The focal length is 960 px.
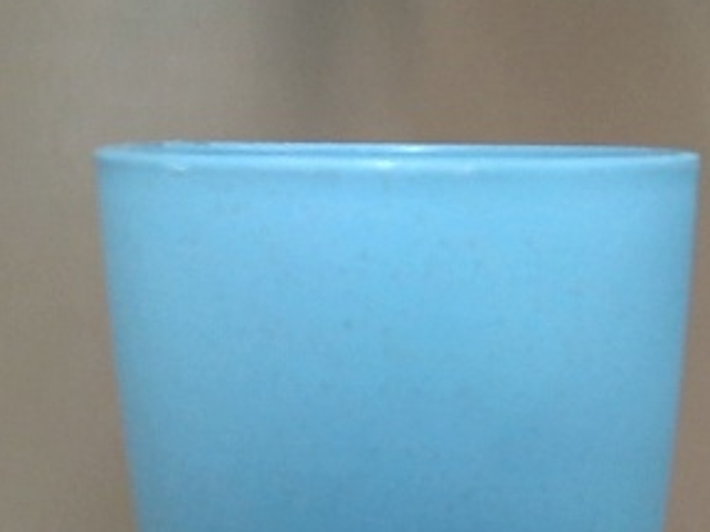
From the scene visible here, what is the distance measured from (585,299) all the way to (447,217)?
2.0cm

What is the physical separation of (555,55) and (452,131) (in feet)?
0.344

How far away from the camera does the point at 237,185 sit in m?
0.106

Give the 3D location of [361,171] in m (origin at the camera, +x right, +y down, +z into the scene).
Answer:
(0.001, -0.010, 0.104)

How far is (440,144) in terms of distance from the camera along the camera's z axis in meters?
0.564

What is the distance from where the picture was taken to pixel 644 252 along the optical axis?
11.3 centimetres

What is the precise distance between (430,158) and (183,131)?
17.37 inches

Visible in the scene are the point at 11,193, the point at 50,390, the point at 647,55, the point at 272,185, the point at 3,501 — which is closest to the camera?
the point at 272,185

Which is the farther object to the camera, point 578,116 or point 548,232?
point 578,116

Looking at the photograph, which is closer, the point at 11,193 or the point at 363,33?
the point at 11,193

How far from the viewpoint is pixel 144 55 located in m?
0.558

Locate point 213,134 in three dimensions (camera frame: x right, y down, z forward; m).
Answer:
(-0.075, -0.071, 0.531)

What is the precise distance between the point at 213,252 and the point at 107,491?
1.089 feet

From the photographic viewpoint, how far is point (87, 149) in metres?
0.514

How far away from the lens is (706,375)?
1.575 feet

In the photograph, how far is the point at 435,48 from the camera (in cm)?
59.3

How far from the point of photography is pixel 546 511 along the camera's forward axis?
0.117 m

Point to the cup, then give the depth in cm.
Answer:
[398,488], 11.3 cm
